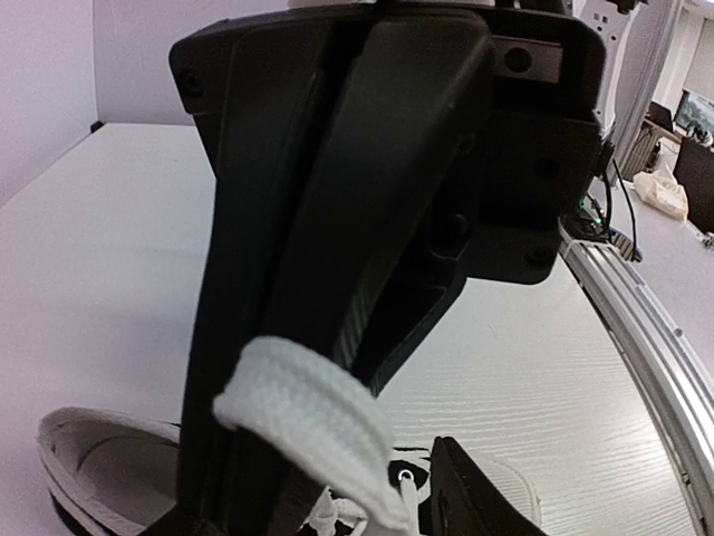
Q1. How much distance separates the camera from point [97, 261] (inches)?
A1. Around 11.6 inches.

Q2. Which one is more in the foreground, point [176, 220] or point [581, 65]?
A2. That would be point [581, 65].

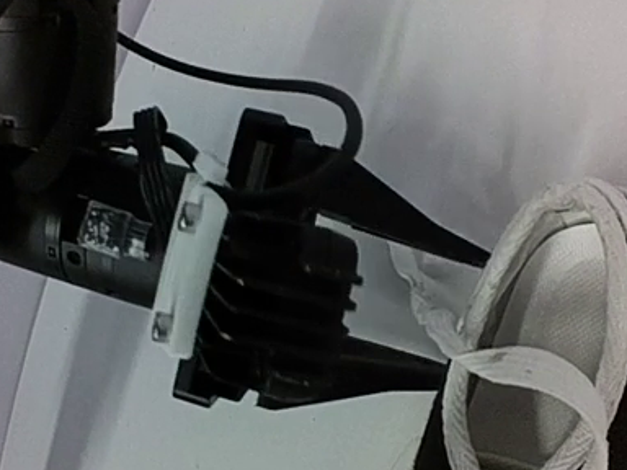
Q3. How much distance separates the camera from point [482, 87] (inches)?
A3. Around 9.9 inches.

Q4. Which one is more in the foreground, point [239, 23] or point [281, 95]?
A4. That would be point [281, 95].

